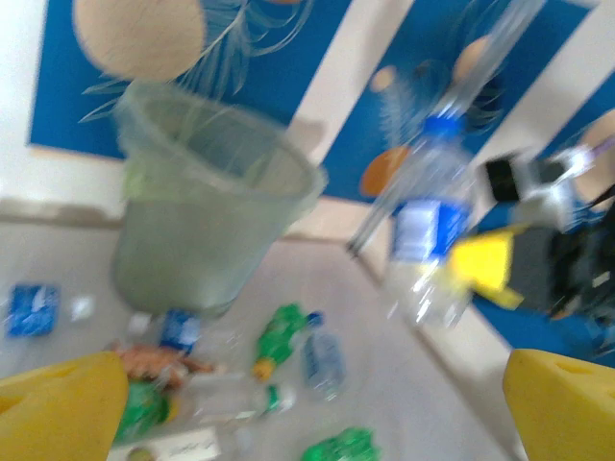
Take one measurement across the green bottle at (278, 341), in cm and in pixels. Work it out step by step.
True size ≈ 5.5 cm
Edge pixels: (263, 333), (292, 350)
Apparent size = √((292 - 263)² + (350 - 333)²) = 34 px
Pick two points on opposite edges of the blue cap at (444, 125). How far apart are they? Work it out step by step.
True size ≈ 2.7 cm
Edge pixels: (423, 123), (461, 128)
Apparent size = √((461 - 423)² + (128 - 123)²) = 38 px
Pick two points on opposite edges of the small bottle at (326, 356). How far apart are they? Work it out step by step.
True size ≈ 6.6 cm
Edge pixels: (303, 356), (342, 356)
Apparent size = 342 - 303 = 39 px
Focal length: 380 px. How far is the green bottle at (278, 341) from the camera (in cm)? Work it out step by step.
Depth = focal length × true size / apparent size = 380 × 5.5 / 34 = 61.5 cm
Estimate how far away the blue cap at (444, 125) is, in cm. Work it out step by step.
Depth = focal length × true size / apparent size = 380 × 2.7 / 38 = 27.0 cm
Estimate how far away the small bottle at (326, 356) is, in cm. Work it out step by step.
Depth = focal length × true size / apparent size = 380 × 6.6 / 39 = 64.3 cm
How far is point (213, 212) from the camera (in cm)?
46.0
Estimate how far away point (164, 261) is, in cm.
51.6
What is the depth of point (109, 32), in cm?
51.8
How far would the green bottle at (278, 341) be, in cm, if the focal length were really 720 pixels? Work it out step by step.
Depth = focal length × true size / apparent size = 720 × 5.5 / 34 = 116.5 cm
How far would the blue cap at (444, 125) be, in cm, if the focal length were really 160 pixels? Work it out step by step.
Depth = focal length × true size / apparent size = 160 × 2.7 / 38 = 11.4 cm
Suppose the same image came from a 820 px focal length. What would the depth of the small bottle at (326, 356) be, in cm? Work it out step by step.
Depth = focal length × true size / apparent size = 820 × 6.6 / 39 = 138.8 cm
